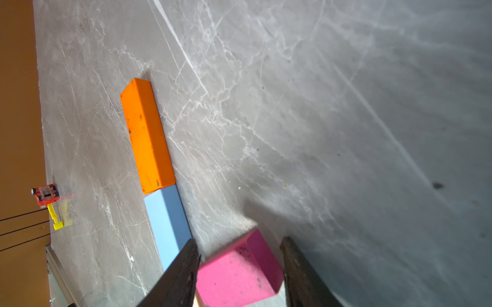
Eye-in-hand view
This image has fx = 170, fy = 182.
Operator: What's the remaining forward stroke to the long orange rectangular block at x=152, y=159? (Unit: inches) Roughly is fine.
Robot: 2 in
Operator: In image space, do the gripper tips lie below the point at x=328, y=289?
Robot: no
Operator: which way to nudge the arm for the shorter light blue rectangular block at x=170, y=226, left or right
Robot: left
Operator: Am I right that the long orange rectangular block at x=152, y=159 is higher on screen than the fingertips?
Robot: yes
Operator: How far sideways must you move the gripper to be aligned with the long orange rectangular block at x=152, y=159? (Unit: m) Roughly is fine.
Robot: left: 0.07 m
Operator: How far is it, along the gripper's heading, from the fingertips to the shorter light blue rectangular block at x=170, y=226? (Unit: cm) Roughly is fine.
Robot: 3 cm
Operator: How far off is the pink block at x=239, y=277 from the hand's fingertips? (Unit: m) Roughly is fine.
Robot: 0.02 m
